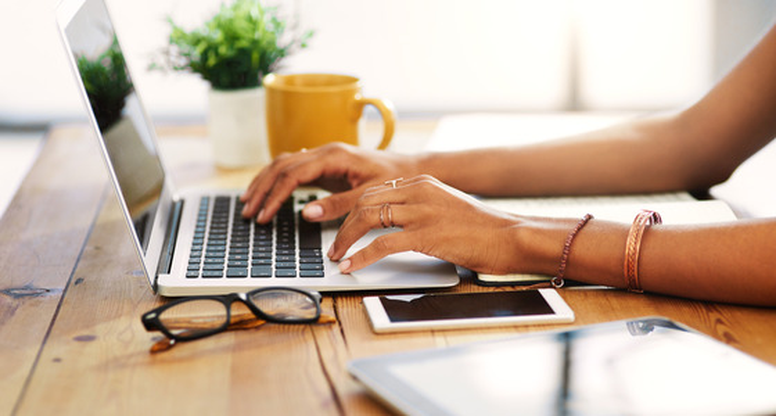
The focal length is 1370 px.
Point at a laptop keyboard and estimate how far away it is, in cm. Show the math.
Pixel: (252, 244)
Opposite edges: (194, 237), (320, 250)
Span in the image = sqrt((320 - 194)^2 + (250 - 237)^2) = 127 px
True span ≈ 9.9 cm
Distance = focal length * true span / span in the image = 1370 * 9.9 / 127 = 106.8 cm
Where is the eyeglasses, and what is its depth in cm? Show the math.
Pixel: (222, 316)
Opposite edges: (143, 325), (319, 301)
Span in the image = sqrt((319 - 143)^2 + (325 - 301)^2) = 178 px
True span ≈ 12.2 cm
Distance = focal length * true span / span in the image = 1370 * 12.2 / 178 = 93.9 cm
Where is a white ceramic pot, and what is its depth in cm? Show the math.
Pixel: (239, 126)
Opposite edges: (233, 90), (243, 167)
Span in the image = sqrt((243 - 233)^2 + (167 - 90)^2) = 78 px
True span ≈ 7.5 cm
Distance = focal length * true span / span in the image = 1370 * 7.5 / 78 = 131.7 cm
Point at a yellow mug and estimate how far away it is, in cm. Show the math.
Pixel: (318, 111)
Opposite edges: (266, 110), (394, 113)
Span in the image = sqrt((394 - 266)^2 + (113 - 110)^2) = 128 px
True span ≈ 11.8 cm
Distance = focal length * true span / span in the image = 1370 * 11.8 / 128 = 126.3 cm
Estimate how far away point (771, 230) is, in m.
0.965
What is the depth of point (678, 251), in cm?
97.9
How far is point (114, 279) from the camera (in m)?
1.046
